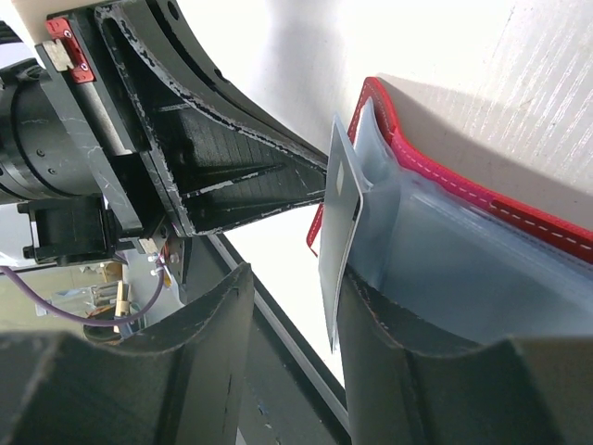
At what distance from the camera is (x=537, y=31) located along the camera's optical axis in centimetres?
11.1

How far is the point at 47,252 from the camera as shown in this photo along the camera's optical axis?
371 millimetres

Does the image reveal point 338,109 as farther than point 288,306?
No

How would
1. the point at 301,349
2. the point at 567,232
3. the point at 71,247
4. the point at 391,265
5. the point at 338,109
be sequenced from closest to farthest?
the point at 567,232, the point at 391,265, the point at 338,109, the point at 301,349, the point at 71,247

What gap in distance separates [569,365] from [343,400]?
0.695 ft

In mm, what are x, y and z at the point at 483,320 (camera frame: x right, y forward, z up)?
(65, 125, -32)

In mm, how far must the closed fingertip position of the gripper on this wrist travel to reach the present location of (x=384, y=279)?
37

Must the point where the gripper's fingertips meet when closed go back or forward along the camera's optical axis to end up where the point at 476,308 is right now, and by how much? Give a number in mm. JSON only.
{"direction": "back", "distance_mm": 23}

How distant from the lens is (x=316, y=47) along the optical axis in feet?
0.647

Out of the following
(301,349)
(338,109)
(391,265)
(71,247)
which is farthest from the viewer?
(71,247)

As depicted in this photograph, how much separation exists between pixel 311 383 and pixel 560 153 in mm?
205

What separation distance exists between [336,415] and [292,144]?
0.175m

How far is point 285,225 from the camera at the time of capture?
0.245 m

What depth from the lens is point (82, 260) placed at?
39.5 cm

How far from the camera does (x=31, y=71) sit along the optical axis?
152 millimetres

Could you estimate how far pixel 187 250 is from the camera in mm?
409

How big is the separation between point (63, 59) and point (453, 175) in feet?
0.450

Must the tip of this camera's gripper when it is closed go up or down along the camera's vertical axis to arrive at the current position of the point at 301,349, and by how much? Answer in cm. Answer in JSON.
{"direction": "down", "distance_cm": 6.8}

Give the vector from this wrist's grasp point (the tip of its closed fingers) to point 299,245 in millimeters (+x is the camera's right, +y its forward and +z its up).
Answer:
(3, 85, 6)

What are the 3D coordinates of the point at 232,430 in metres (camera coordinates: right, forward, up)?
(-0.017, 0.095, -0.054)

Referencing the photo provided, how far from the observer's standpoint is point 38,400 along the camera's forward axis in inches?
1.19

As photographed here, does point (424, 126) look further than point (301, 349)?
No

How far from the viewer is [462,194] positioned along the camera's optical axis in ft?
0.408

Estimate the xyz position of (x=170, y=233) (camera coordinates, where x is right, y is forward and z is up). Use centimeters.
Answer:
(-6.1, 17.3, -0.3)

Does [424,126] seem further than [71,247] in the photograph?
No

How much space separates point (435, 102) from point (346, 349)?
3.98 inches

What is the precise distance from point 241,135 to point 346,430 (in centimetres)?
19.1
